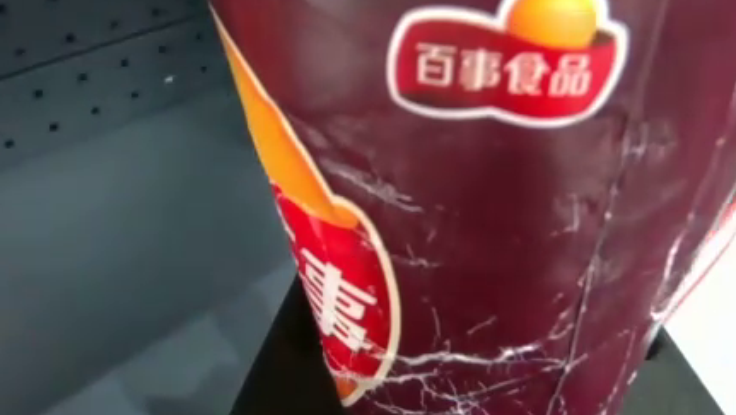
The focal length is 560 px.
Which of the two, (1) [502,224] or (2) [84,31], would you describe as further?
(2) [84,31]

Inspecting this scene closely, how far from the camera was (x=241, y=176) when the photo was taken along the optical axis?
1.146 feet

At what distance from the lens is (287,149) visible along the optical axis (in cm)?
4.6

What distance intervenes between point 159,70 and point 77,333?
16.9 cm

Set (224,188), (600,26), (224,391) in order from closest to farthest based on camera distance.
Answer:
1. (600,26)
2. (224,391)
3. (224,188)

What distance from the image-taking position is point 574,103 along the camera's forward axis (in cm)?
3.7

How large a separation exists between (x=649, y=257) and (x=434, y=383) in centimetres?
2.5

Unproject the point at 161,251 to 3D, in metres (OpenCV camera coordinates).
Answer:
(-0.108, 0.023, 0.304)

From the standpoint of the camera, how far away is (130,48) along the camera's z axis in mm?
333

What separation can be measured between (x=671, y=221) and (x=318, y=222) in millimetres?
29

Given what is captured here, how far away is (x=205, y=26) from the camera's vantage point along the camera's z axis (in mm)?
362

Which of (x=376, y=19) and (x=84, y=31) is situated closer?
(x=376, y=19)

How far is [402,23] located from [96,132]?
356 millimetres

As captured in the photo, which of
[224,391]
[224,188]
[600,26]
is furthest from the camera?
[224,188]

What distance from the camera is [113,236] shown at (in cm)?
30.7

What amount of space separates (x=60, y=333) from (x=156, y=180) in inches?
4.10

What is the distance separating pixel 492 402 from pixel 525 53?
0.125 feet

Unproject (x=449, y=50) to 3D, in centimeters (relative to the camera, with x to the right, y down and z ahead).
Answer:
(0.5, -1.0, 3.6)

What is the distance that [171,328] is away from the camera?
0.28m

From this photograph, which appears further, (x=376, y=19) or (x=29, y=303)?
(x=29, y=303)

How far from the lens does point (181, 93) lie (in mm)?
378

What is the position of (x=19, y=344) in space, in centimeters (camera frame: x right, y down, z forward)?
(-15.6, 6.1, 26.1)

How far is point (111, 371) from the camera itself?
0.844 feet
